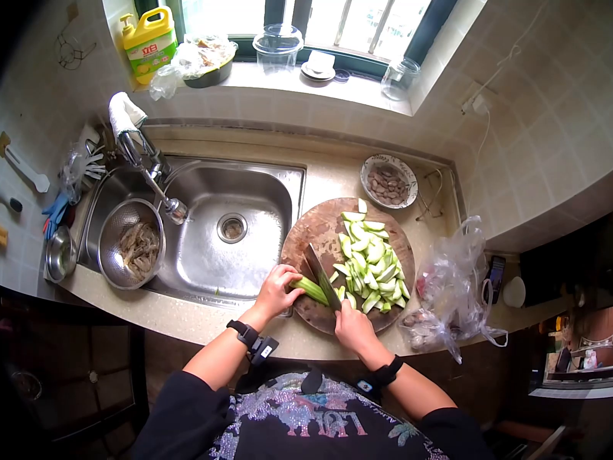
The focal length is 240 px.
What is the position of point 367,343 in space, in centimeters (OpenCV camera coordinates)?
(10.8, 21.2, 39.1)

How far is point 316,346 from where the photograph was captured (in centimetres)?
52.2

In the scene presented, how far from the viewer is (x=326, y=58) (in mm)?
487

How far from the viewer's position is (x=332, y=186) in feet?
2.165

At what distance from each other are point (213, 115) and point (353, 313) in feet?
2.064

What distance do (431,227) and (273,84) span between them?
61.1 cm

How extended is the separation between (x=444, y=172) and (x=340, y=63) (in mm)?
498

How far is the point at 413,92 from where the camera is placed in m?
0.500

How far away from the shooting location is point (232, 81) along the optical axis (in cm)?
49.9

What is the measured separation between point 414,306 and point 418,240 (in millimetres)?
195

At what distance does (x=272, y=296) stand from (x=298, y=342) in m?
0.160

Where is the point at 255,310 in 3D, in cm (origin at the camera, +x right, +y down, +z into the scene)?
(-10.4, 16.1, 44.6)

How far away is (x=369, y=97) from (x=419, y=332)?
61.9cm

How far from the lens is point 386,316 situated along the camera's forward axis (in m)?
0.520

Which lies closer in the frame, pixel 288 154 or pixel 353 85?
pixel 353 85

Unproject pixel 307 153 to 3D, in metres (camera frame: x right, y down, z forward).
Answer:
(0.001, -0.226, 0.677)

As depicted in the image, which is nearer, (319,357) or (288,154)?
(319,357)

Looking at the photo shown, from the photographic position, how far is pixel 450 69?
353 millimetres

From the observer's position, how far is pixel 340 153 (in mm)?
681

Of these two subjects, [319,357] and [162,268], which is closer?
[319,357]

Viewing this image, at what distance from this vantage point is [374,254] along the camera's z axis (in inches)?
21.34
